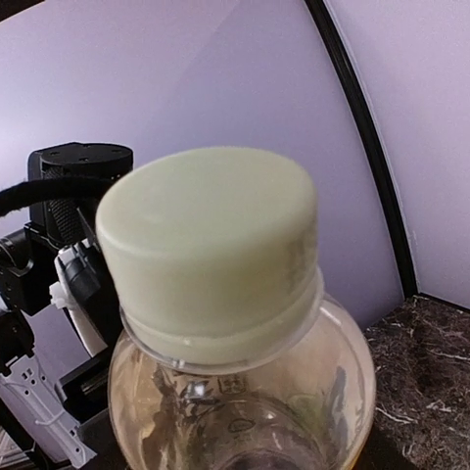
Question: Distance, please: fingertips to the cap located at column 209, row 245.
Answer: 0.058m away.

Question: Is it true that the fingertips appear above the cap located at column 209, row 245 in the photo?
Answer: No.

